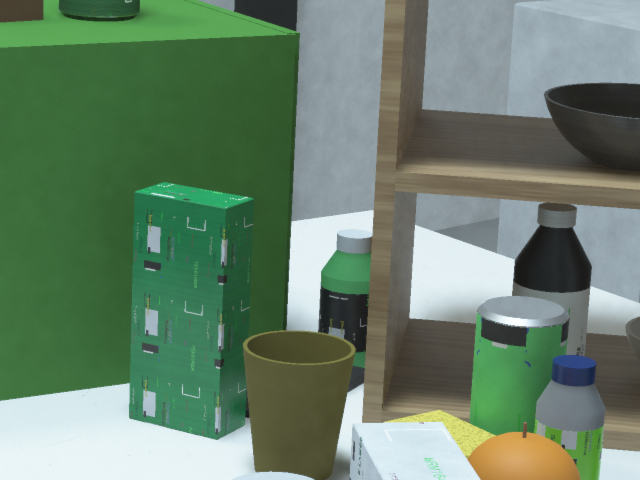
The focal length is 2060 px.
Which is the more distant of the can at (514, 360) and point (423, 47)?
=> Point (423, 47)
Which is the more distant of the box at (190, 308) and point (468, 6)?
=> Point (468, 6)
Which is the more distant of point (627, 345) and point (371, 26)?
=> Point (371, 26)
Which is the more distant of point (596, 222) and point (51, 227)?
=> Point (596, 222)
